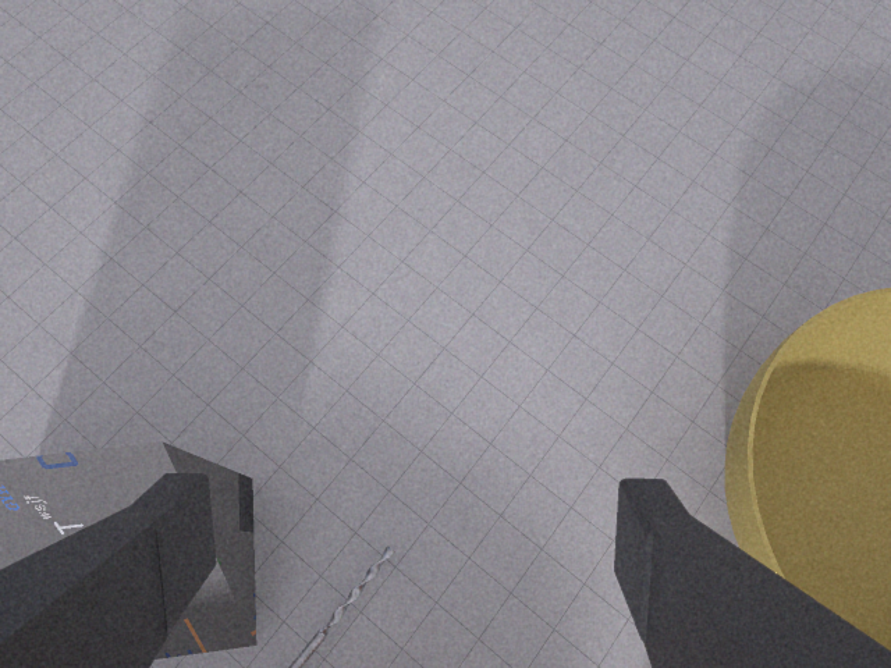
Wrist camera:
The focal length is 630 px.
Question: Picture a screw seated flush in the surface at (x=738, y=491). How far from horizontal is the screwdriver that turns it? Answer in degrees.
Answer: 9

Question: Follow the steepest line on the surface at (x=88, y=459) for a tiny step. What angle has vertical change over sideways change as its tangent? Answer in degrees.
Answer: 56

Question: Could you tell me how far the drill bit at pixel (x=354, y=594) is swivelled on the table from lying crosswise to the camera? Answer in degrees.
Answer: 50

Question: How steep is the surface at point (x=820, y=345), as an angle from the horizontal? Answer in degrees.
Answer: 67

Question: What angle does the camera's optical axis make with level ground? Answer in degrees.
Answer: 71

